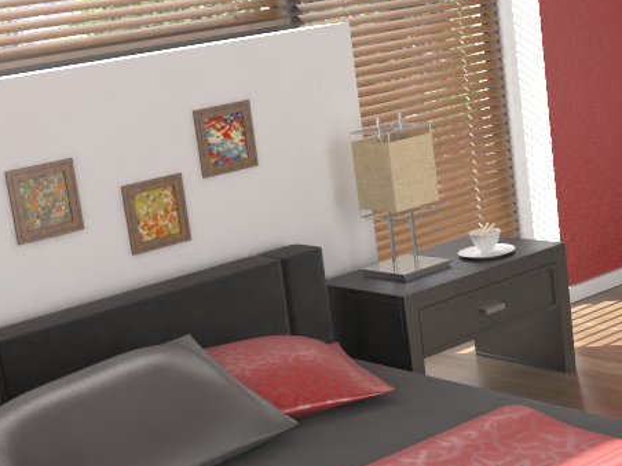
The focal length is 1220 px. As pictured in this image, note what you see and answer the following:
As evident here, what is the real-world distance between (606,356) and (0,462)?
2.28m

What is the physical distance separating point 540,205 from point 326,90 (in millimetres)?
1294

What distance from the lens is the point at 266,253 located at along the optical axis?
3.65m

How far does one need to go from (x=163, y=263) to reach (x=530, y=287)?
117cm

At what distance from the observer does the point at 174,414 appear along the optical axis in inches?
104

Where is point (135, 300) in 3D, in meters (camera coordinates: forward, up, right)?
(3.27, -0.18, -0.47)

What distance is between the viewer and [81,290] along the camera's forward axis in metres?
3.37

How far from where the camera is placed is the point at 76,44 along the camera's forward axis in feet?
11.8

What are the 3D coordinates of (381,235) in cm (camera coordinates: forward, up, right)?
(443, -1, 25)

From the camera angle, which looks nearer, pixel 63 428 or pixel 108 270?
pixel 63 428

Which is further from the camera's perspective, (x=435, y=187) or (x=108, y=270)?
(x=435, y=187)

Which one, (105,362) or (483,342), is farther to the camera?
(483,342)

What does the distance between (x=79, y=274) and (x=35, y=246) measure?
0.51ft

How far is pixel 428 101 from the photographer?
4.50m

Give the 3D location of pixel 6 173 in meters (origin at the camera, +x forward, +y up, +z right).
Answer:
(3.19, 0.16, -0.81)

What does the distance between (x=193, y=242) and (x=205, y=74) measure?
0.49 meters

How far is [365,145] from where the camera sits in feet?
12.2

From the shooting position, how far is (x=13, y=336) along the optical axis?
3053 millimetres

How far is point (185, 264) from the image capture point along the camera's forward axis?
11.7ft

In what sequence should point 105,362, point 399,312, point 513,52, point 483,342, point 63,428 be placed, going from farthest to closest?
point 513,52, point 483,342, point 399,312, point 105,362, point 63,428

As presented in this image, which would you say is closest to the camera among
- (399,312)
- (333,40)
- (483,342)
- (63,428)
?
(63,428)

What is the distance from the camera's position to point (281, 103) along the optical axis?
12.3 feet

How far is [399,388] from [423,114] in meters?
1.68
